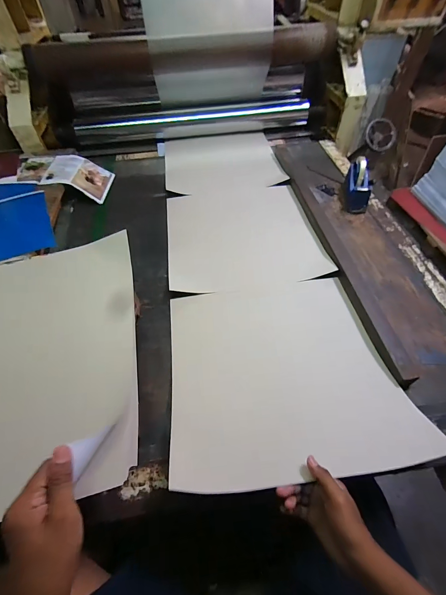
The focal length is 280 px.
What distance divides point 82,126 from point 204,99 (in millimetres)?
524

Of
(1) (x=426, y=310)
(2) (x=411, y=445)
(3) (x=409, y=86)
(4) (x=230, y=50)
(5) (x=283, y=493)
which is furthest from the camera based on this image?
(3) (x=409, y=86)

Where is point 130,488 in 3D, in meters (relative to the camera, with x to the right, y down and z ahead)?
(-0.156, 0.323, 0.480)

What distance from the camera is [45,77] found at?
108.7 cm

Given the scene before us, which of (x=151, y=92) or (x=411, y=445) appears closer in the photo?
(x=411, y=445)

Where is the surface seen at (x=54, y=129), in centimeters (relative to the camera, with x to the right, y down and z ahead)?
(-70.1, -70.1, 118.5)

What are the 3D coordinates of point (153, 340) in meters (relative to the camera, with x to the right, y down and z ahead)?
(-0.162, 0.100, 0.662)

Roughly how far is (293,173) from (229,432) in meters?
0.899

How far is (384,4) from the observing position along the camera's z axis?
1006 mm

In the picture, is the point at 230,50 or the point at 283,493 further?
the point at 230,50

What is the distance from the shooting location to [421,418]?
1.673 feet

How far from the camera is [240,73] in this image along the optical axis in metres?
1.121

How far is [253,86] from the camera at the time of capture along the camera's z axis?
3.820 ft

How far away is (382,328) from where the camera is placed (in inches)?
24.11

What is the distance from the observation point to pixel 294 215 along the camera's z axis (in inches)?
35.86

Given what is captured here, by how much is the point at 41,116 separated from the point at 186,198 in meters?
0.683

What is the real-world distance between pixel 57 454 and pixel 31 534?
65mm

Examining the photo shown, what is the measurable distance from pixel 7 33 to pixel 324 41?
43.88 inches

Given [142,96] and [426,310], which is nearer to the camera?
[426,310]

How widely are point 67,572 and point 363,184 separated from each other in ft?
3.552

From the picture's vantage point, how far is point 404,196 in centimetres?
209.1

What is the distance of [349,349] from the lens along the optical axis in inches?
26.08

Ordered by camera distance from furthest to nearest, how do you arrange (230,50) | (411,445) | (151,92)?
1. (151,92)
2. (230,50)
3. (411,445)
